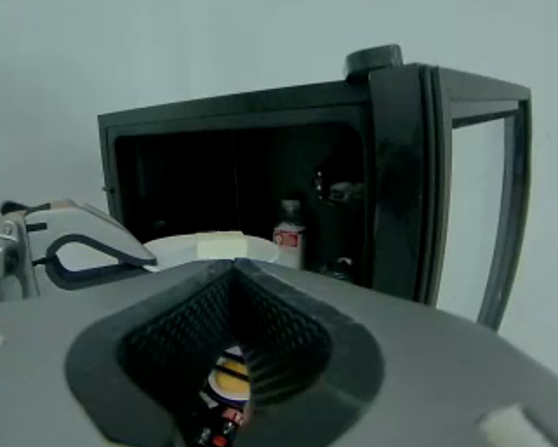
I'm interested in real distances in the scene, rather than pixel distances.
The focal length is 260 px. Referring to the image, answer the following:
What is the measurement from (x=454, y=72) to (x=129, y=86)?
2.465ft

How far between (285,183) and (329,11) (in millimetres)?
424

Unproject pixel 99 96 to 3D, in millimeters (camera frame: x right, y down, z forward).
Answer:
(-454, -297, 514)

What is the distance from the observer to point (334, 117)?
0.667 feet

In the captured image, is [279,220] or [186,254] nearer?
[186,254]

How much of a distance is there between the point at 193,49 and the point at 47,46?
0.409 metres

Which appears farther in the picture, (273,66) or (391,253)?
(273,66)

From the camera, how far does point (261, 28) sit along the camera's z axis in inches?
21.60

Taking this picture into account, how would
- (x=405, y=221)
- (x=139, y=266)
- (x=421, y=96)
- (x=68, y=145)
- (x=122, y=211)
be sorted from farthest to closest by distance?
1. (x=68, y=145)
2. (x=122, y=211)
3. (x=139, y=266)
4. (x=405, y=221)
5. (x=421, y=96)

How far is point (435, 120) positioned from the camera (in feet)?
0.437

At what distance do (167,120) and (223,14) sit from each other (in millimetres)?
545

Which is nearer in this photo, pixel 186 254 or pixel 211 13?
pixel 186 254

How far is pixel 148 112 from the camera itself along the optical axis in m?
0.266

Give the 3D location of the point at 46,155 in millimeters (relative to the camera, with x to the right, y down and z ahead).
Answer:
(-511, -115, 435)

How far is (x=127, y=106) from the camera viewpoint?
59.9cm

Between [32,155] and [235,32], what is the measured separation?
1.971 feet

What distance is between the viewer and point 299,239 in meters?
0.557

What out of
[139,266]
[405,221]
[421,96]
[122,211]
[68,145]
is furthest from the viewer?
[68,145]

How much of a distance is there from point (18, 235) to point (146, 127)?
0.188 meters

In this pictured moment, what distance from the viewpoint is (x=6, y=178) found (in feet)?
1.208

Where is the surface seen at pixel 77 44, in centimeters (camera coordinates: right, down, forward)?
(-48.4, -39.9, 41.3)

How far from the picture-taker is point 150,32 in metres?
0.594

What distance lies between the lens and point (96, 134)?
53.5cm
